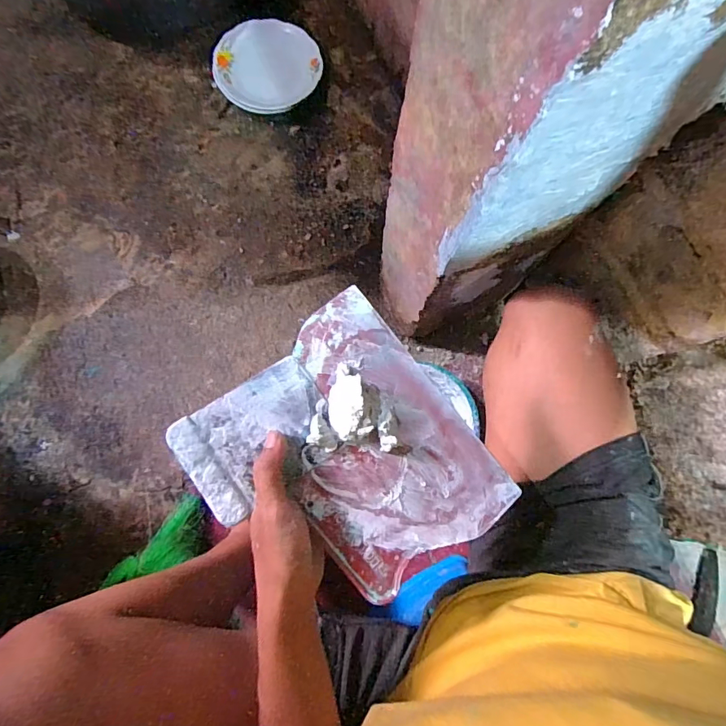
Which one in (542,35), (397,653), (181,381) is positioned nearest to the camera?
(542,35)

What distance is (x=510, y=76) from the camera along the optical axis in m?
0.261

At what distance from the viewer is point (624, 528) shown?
45.0cm

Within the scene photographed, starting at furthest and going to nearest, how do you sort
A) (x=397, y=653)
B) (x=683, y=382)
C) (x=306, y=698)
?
(x=683, y=382) → (x=397, y=653) → (x=306, y=698)

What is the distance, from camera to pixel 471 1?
261 mm

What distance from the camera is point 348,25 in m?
0.940

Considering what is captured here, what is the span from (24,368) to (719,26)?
955 millimetres

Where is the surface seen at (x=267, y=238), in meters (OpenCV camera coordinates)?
(-0.181, -0.236, 0.868)

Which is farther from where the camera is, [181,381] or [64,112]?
[64,112]

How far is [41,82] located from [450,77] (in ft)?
3.250

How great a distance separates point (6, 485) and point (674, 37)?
2.950 feet

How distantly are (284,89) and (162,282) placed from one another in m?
0.467

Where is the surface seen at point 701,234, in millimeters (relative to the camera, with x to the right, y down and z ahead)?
(291, -110, 394)

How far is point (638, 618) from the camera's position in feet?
1.126

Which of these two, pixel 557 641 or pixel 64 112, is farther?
pixel 64 112

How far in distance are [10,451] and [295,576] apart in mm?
664

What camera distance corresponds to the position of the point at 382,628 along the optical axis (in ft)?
1.514

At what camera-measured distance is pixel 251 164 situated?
91.2cm

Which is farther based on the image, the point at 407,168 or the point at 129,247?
the point at 129,247

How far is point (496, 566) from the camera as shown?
487 mm

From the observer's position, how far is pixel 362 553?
13.07 inches

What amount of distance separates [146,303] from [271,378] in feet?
1.908

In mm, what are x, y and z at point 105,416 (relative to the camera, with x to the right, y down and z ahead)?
(-421, 87, 749)
